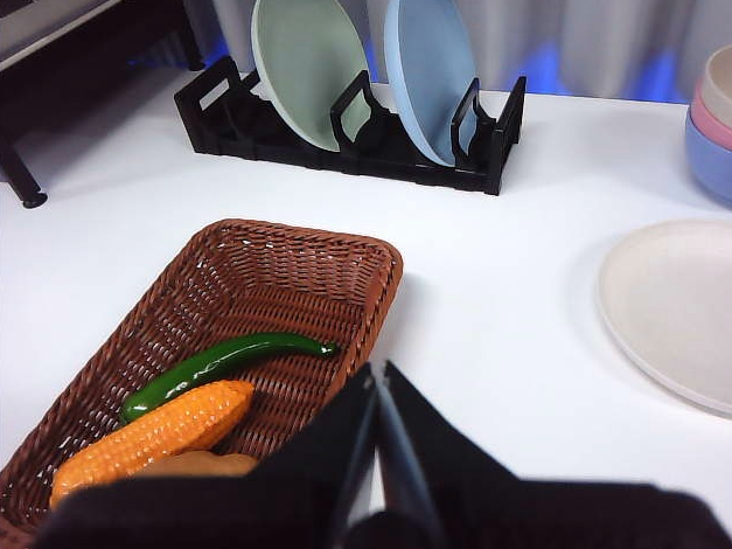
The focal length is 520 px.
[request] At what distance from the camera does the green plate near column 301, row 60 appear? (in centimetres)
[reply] 61.3 cm
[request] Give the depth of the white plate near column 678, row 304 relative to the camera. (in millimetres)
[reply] 435 mm
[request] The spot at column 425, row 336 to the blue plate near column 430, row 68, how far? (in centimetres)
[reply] 30.9 cm
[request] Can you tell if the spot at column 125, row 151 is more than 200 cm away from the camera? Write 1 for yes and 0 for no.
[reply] 0
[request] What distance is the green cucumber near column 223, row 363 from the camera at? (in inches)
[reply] 15.8 in
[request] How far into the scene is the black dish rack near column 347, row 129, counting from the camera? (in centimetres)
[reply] 65.2 cm
